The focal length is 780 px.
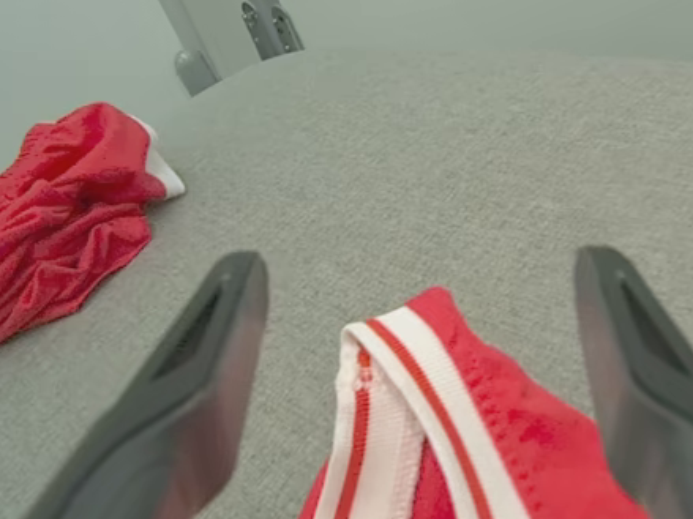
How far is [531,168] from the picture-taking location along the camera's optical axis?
0.321 m

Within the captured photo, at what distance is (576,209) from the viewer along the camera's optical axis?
0.287 metres

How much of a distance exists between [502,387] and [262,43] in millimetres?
966

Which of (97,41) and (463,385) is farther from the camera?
(97,41)

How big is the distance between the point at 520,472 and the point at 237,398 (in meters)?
0.094

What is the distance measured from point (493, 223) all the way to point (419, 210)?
0.121ft

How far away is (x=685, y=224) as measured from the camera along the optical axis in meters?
0.262

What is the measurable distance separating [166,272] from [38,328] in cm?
6.5

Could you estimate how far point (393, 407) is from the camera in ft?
0.636

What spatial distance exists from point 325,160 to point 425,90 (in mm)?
77

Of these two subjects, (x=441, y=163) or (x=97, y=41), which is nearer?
(x=441, y=163)

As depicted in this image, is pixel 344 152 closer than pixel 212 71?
Yes

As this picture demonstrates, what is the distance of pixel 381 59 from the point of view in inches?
19.08

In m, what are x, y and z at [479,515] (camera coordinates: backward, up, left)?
(-0.161, -0.052, -0.027)

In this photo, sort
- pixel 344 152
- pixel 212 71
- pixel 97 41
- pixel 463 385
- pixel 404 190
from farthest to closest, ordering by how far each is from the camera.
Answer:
pixel 212 71 > pixel 97 41 > pixel 344 152 > pixel 404 190 > pixel 463 385

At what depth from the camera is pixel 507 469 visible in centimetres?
16.7

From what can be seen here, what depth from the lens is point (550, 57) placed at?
417 mm

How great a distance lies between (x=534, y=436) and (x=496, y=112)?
0.230 metres

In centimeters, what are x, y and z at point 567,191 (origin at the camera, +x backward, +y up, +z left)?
(-29.8, 2.6, -8.6)

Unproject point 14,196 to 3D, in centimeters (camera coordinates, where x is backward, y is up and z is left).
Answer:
(-39.5, 3.2, 16.4)

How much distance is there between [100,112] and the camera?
0.411 m

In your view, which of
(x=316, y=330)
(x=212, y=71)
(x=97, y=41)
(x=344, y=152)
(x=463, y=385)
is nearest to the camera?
(x=463, y=385)

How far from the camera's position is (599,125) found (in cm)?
33.2
